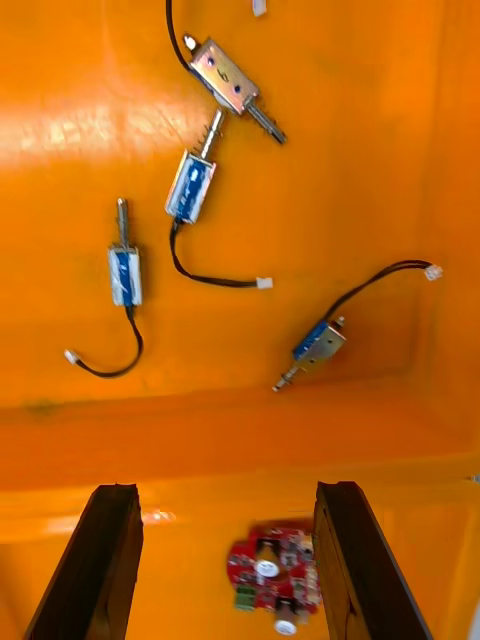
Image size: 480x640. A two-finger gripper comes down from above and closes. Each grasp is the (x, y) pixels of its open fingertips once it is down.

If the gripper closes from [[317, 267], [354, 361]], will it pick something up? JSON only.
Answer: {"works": false, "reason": "blocked"}

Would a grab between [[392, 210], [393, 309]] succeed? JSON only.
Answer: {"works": true}

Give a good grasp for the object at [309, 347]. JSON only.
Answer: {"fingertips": [[277, 325], [367, 314]]}

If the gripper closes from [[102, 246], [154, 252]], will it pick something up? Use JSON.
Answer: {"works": true}

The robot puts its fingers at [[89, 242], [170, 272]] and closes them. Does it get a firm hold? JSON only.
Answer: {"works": true}

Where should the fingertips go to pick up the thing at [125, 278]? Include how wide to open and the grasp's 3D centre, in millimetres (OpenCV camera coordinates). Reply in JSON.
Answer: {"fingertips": [[92, 249], [162, 250]], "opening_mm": 36, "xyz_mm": [-53, -31, 203]}

